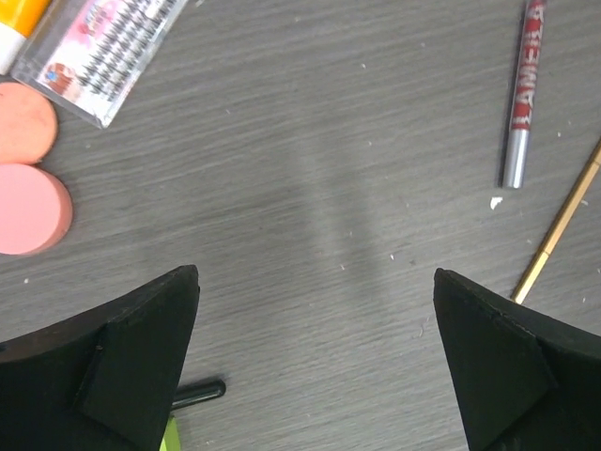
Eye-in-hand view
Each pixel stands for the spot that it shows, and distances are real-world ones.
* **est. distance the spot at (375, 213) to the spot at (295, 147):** 2.7 in.
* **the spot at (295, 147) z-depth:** 10.7 in.
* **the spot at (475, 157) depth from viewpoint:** 10.8 in.
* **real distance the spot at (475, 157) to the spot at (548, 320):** 8.2 in.
